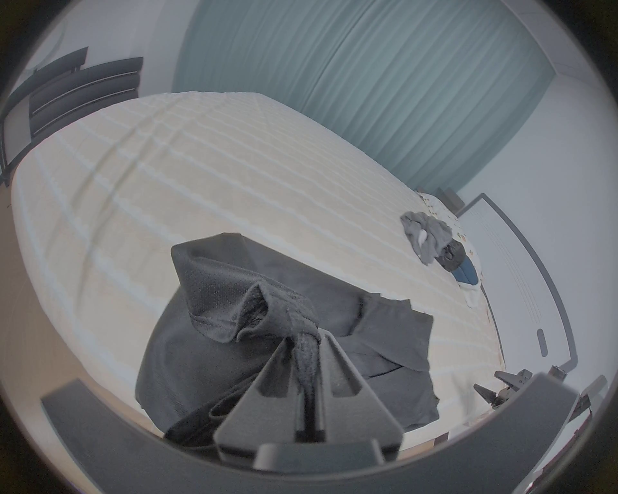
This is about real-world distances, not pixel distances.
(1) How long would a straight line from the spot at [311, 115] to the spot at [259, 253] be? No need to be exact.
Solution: It's about 62 in.
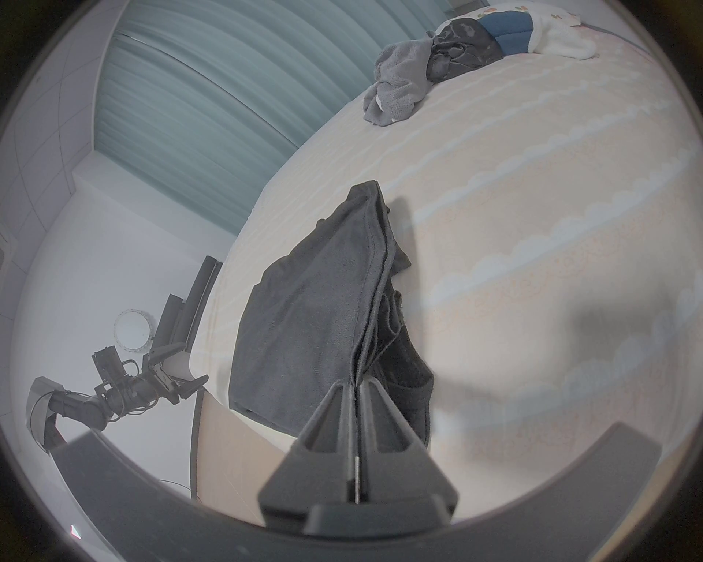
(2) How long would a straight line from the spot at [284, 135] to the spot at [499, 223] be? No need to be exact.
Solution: It's about 71 in.
